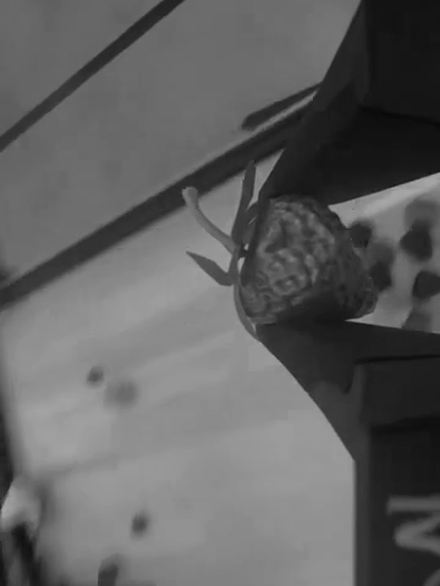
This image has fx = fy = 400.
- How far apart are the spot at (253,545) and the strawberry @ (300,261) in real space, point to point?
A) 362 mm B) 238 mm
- A)
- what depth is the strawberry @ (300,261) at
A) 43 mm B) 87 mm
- B)
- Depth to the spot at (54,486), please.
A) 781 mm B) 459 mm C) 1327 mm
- B)
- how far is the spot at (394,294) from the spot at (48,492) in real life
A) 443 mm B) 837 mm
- A)
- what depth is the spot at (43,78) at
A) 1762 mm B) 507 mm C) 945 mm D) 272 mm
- A)
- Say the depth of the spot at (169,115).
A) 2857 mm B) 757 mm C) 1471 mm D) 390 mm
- C)
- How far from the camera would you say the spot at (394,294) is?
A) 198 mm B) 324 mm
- B)
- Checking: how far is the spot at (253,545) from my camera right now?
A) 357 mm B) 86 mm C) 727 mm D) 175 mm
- A)
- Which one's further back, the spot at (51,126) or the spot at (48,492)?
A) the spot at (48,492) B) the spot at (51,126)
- B)
